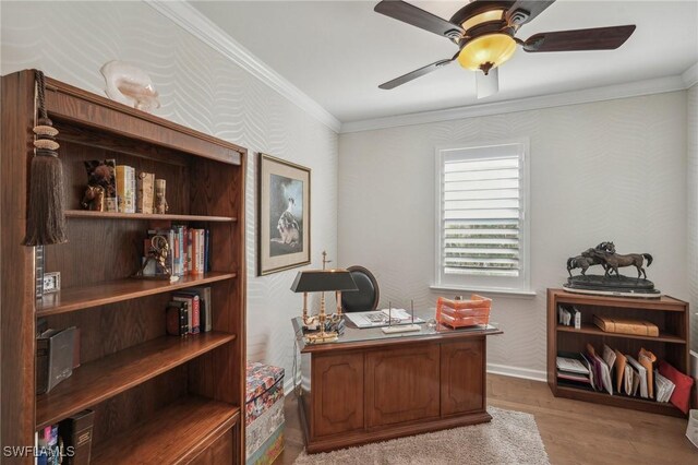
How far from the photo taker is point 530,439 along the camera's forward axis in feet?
7.40

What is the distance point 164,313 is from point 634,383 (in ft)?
11.7

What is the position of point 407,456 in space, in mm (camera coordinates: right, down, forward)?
(374, 1437, 2076)

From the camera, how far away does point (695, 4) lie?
1.86 meters

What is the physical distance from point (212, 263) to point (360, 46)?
1761mm

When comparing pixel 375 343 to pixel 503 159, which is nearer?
pixel 375 343

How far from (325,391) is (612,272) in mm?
2700

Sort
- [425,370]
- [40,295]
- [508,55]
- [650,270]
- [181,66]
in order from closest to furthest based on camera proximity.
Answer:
[40,295]
[508,55]
[181,66]
[425,370]
[650,270]

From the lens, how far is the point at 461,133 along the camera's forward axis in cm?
351

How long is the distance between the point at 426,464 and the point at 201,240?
1911 millimetres

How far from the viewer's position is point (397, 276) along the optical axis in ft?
12.4

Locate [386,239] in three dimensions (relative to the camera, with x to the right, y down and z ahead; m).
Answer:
(0.44, 0.08, 3.82)

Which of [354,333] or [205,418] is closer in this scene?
[205,418]

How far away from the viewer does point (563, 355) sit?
10.2 ft

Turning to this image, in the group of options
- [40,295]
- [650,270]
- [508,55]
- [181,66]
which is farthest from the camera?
[650,270]

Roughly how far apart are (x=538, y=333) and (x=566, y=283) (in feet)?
1.90

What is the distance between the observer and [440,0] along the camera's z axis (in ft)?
5.83

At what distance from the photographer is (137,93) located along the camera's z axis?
53.1 inches

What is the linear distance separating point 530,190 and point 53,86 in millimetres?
3545

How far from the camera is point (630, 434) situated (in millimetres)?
2314

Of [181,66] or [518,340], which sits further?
[518,340]

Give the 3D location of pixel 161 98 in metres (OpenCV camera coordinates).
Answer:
(-1.01, -0.72, 1.75)

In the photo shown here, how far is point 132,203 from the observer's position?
54.6 inches
